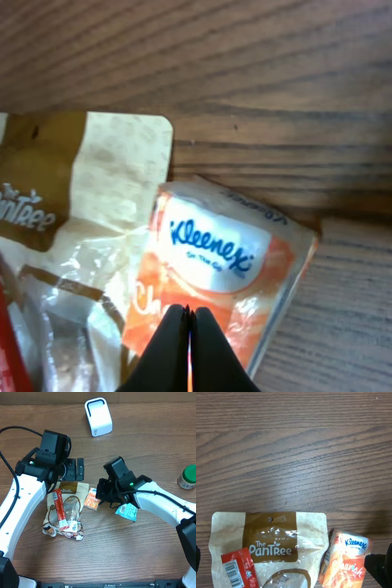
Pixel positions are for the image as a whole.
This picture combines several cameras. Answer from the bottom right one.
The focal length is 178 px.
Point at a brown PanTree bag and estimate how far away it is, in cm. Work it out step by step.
Position in the image: (269, 541)
Edges: (209, 549), (325, 549)
Size in the image = 325 - 209 = 116 px
True size ≈ 14.9 cm
Distance from the camera = focal length * true size / size in the image = 178 * 14.9 / 116 = 22.9 cm
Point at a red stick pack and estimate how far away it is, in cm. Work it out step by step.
Position in the image: (240, 567)
Edges: (228, 575), (254, 566)
Size in the image = sqrt((254 - 228)^2 + (575 - 566)^2) = 28 px
True size ≈ 3.0 cm
Distance from the camera = focal length * true size / size in the image = 178 * 3.0 / 28 = 19.1 cm
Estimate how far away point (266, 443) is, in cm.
24.9
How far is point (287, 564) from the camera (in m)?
0.212
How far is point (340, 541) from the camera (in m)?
0.226
